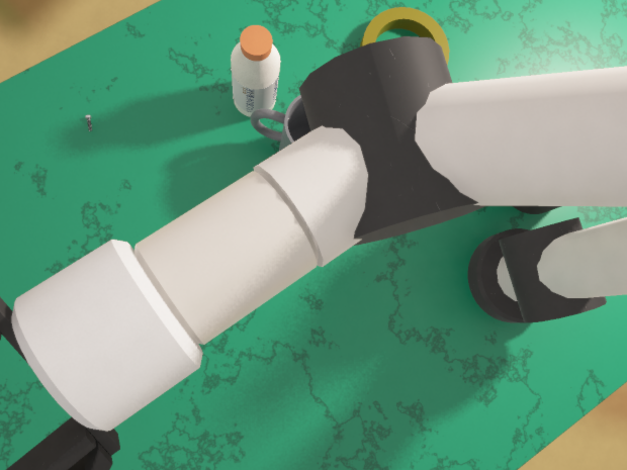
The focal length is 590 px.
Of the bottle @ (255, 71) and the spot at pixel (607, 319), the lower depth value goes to the bottle @ (255, 71).
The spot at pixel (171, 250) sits 26.9 centimeters from the camera.
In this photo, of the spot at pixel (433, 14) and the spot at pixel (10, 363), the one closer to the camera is the spot at pixel (10, 363).
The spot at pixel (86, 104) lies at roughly 66.6 centimeters from the camera.
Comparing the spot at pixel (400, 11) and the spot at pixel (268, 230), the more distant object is the spot at pixel (400, 11).
